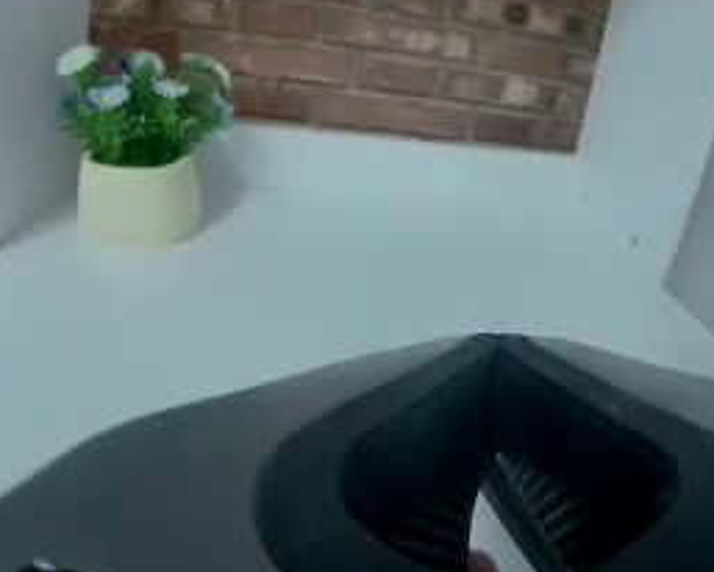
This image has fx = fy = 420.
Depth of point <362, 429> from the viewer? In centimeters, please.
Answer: roughly 7.7cm
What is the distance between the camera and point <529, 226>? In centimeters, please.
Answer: roughly 51.5cm
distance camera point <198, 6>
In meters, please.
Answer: roughly 0.491m
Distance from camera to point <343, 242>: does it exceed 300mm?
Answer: yep
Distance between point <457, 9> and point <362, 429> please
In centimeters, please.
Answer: roughly 58.5cm
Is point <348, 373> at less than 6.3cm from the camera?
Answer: nope
